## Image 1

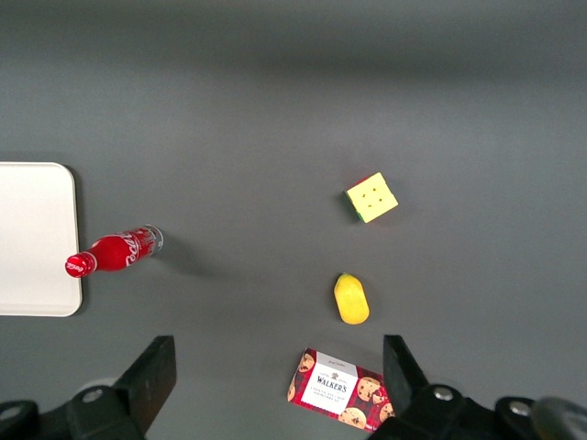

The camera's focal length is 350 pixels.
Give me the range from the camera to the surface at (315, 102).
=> about 22.6 inches
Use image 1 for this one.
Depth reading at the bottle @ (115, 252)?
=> about 17.5 inches
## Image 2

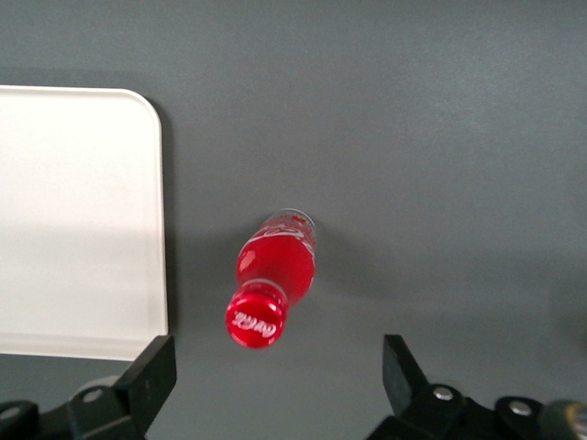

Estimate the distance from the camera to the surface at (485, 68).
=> about 12.4 inches
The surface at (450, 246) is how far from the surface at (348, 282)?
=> about 4.1 inches
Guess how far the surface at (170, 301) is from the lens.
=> about 14.2 inches
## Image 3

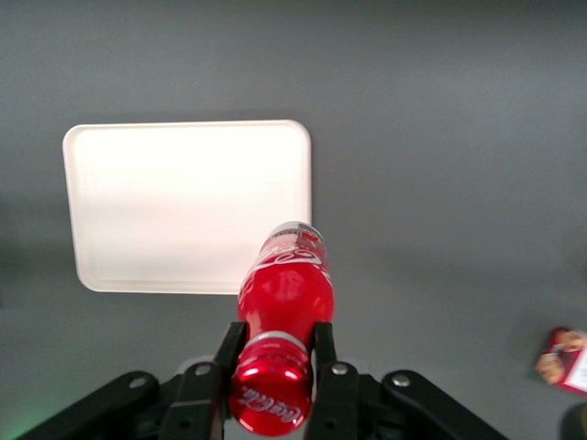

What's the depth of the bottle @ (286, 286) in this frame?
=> about 6.5 inches
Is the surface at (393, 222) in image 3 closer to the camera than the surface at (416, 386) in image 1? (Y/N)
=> N
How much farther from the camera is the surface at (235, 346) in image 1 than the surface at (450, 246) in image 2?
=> 10.8 inches
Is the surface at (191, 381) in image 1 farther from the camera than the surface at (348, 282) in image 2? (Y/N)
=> Y
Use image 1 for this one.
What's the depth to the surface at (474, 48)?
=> about 22.0 inches
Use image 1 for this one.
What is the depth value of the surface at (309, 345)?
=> about 24.0 inches
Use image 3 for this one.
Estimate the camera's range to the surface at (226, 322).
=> about 22.9 inches
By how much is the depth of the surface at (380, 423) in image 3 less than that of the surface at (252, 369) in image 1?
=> 20.5 inches
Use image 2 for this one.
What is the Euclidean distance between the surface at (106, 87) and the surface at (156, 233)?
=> about 5.7 inches
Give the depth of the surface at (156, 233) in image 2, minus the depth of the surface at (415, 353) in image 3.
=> -8.7 inches
